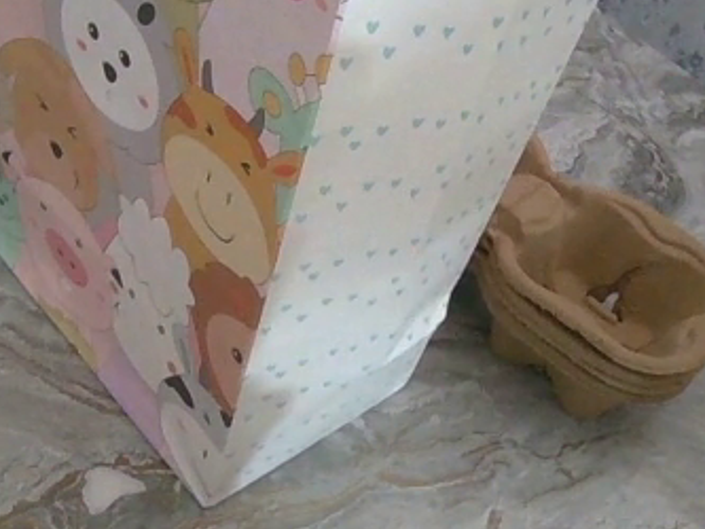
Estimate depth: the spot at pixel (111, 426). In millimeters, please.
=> around 321 mm
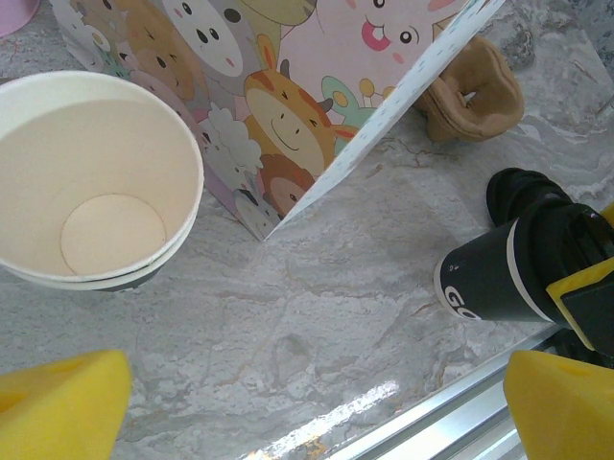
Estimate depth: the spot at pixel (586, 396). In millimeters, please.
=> around 67 mm
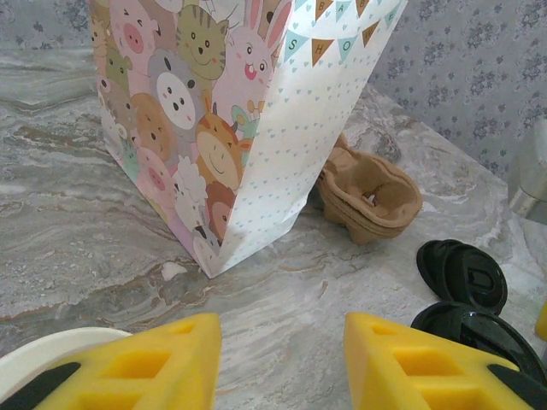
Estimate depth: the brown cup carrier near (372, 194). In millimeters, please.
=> around 422 mm
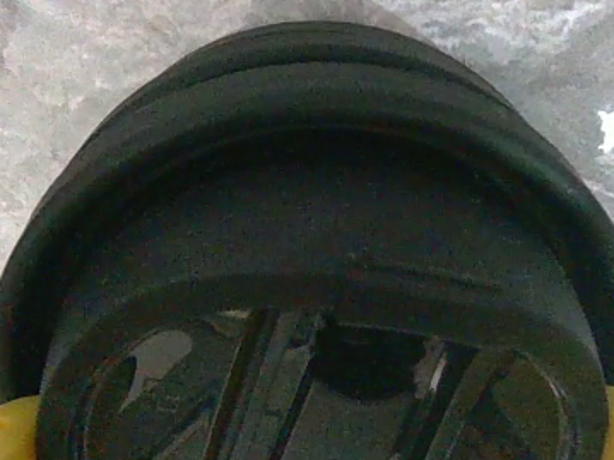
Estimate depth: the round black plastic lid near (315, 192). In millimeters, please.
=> around 70 mm
